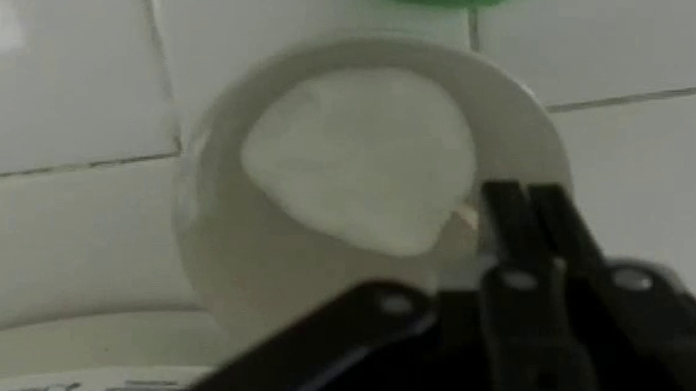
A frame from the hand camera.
is the surface at column 170, row 254 closer than 21 centimetres to the camera
Answer in JSON.
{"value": false}
From this vantage point, how far off is the surface at column 569, row 203, in centimetres? Answer in JSON.
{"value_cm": 15.6}
Determine the distance from the surface at column 331, row 317 to the surface at column 220, row 194. Measure in centimetres. Answer in JSON.
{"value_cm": 19.2}
Can you tell how far the surface at column 545, row 349 is from the camera, in centimetres? Answer in JSON.
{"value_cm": 10.4}
Depth estimate for the surface at column 439, row 9, please. Measure in centimetres. Answer in JSON.
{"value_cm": 30.7}
What is the distance between the camera and the surface at column 220, row 194, in centimetres? Answer in JSON.
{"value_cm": 30.5}
I want to know how far the surface at column 40, row 283 is from the camera. Measure in centimetres. Answer in JSON.
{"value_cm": 36.0}
